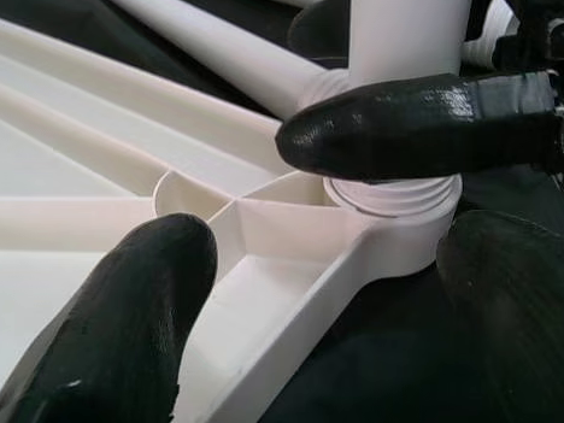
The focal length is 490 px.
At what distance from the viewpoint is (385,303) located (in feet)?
0.63

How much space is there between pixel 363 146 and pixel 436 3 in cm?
4.3

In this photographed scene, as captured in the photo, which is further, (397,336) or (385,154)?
(397,336)

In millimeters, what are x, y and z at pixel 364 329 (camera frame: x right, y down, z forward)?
(31, 44, 184)

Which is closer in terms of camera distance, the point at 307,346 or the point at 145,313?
the point at 145,313

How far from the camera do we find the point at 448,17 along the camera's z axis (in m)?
0.13

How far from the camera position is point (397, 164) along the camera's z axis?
0.12 meters

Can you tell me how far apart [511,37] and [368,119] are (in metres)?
0.06

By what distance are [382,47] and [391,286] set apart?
0.10 m

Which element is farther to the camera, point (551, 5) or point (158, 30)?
point (158, 30)

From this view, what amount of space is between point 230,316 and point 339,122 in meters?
0.09

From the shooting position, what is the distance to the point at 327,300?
171 millimetres

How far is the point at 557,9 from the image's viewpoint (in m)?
0.12

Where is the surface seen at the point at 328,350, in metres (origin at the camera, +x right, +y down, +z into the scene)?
(0.017, 0.051, 0.179)

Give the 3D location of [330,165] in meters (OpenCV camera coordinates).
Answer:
(0.013, -0.012, 0.125)

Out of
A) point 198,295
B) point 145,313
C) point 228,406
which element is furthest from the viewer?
point 228,406

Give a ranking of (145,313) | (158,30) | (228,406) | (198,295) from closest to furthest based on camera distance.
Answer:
(145,313) → (198,295) → (228,406) → (158,30)

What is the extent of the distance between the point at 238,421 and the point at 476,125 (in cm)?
10.8

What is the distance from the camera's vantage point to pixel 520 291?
2.84 inches

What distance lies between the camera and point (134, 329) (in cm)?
6.5

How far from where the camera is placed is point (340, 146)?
0.396 ft

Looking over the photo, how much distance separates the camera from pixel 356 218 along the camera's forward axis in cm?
17.6

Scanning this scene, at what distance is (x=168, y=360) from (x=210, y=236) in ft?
0.10
